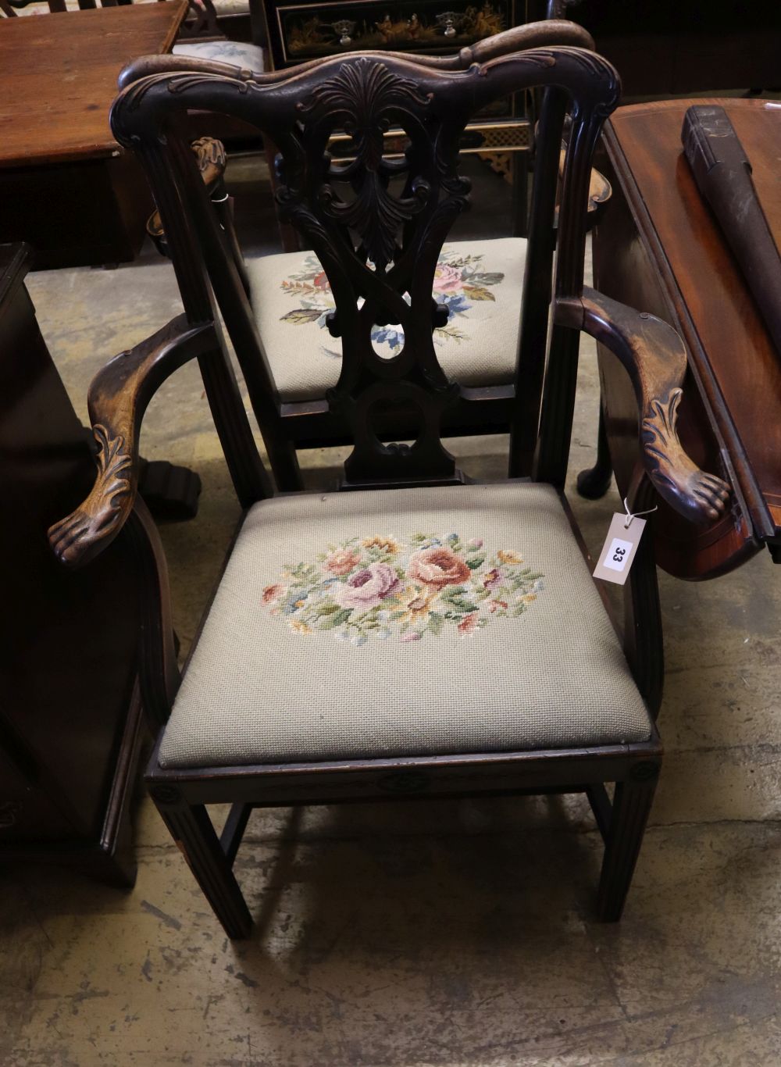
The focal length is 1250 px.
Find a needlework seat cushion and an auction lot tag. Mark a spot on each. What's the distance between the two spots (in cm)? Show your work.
Needlework seat cushion: pixel (404, 635), depth ≈ 144.3 cm
Auction lot tag: pixel (619, 548), depth ≈ 140.8 cm
Gap across the image ≈ 26.3 cm
Depth gap = 144.3 − 140.8 = 3.5 cm
Distance = √(gap across the image² + depth gap²) = √(26.3² + 3.5²) = 26.5 cm
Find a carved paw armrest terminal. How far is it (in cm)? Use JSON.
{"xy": [123, 437], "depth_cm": 139.4}
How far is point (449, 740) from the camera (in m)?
1.37
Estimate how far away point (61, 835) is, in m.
1.69
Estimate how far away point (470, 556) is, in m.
1.53
